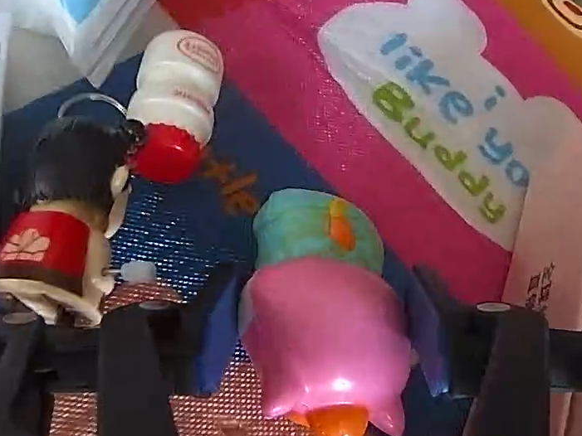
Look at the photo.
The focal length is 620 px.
Prompt: Horizontally in the photo, is the path from the small red-capped white bottle to the teal toy @ [317, 227] to the right or to the left?
Response: right

Prompt: Is the pink pig toy @ [325, 343] to the left or right of the small red-capped white bottle in the image?
Response: right

Prompt: Is the measured width of the small red-capped white bottle above 0.049 m? Return a boolean.
Response: false

Prompt: To end up at the pink pig toy @ [325, 343], should the doll figurine be nudged left or right?
Response: right

Prompt: Up or down: where is the teal toy @ [317, 227] in the image relative to the small red-capped white bottle?
Response: down

Prompt: Against the small red-capped white bottle as a reference, what is the depth of the pink pig toy @ [325, 343] relative to the camera? Answer farther or closer.
Response: closer

Prompt: Which way in the image, up or down, should the robot move the pink pig toy @ [325, 343] to put it at the doll figurine?
Response: up

